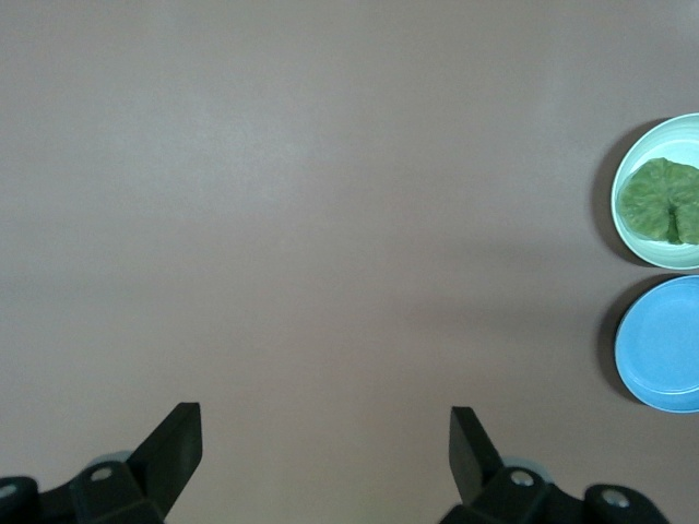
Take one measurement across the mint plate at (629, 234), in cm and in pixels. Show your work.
Real size ~ 17.8 cm
Edges: (654, 128), (654, 264)
Apparent size = 264 - 128 = 136 px
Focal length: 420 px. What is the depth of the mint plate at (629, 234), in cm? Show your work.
Depth = focal length * real size / apparent size = 420 * 17.8 / 136 = 55.0 cm
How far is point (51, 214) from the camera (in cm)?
59.9
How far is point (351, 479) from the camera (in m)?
0.653
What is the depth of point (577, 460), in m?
0.636
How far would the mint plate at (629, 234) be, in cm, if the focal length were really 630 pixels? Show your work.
Depth = focal length * real size / apparent size = 630 * 17.8 / 136 = 82.5 cm
